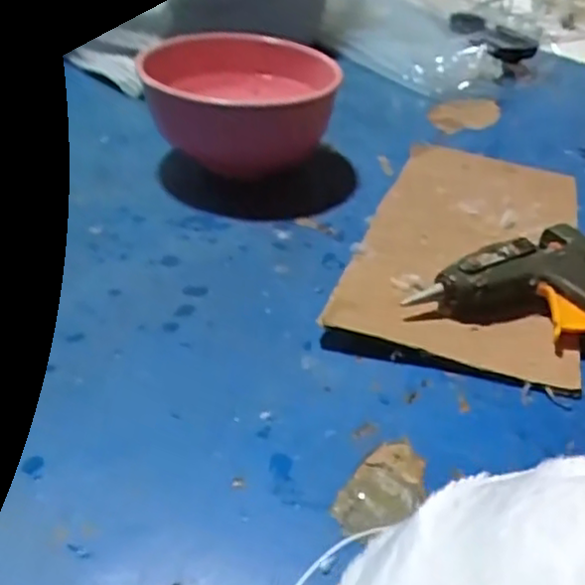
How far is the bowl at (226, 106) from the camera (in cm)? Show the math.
Endpoints: (137, 74), (342, 74)
True span ≈ 16.2 cm
Apparent span = 342 − 137 = 205 px
Focal length ≈ 690 px
Depth = focal length × true span / apparent span = 690 × 16.2 / 205 = 54.5 cm
